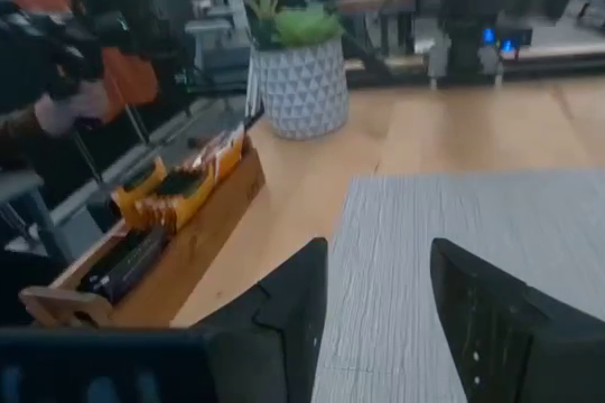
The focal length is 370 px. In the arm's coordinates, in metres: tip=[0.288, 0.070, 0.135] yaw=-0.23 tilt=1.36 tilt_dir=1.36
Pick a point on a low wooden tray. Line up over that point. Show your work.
Low wooden tray: pixel (212, 218)
Going straight down, the gripper lands: below the image
Gap right in the image: about -0.143 m
Gap up in the image: about 0.194 m
Image right, in the arm's axes = (cos(yaw), sin(yaw)) = (cos(-0.23), sin(-0.23)) = (0.974, -0.228)
Image up, in the arm's axes = (-sin(yaw), cos(yaw)) = (0.228, 0.974)
Move = gap right * image right + gap up * image up = -0.143 * (0.974, -0.228) + 0.194 * (0.228, 0.974) = (-0.095, 0.222) m
New position = tip + move = (0.288, 0.070) + (-0.095, 0.222) = (0.193, 0.292) m
Distance to move = sqrt((-0.095)^2 + 0.222^2) = 0.241 m
Lined up to begin with (within 0.02 m)? 0.241 >= 0.02, so no
